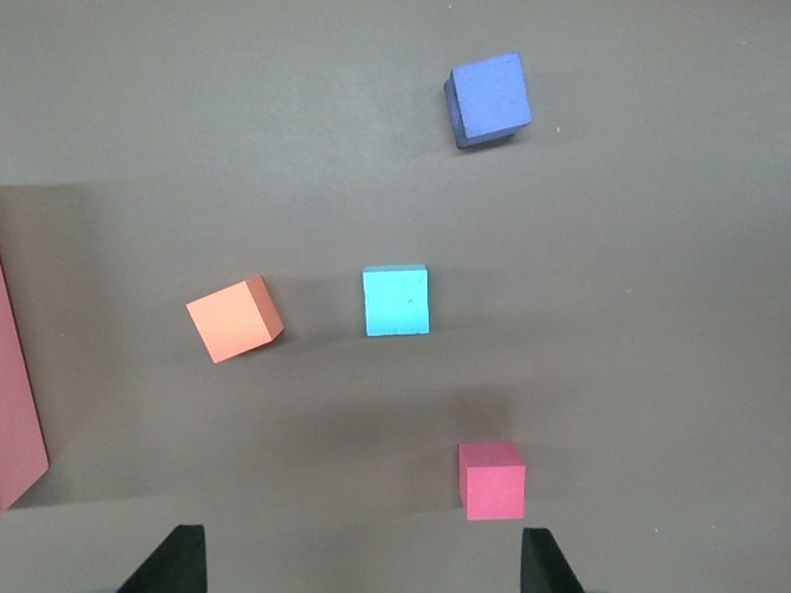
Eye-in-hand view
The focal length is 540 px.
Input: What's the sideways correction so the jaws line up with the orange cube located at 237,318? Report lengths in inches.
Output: Something like 5.5 inches to the left.
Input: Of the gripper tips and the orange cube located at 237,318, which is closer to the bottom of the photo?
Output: The gripper tips are closer to the bottom edge than the orange cube located at 237,318.
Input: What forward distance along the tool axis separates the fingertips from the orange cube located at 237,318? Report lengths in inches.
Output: I'd say 13.0 inches.
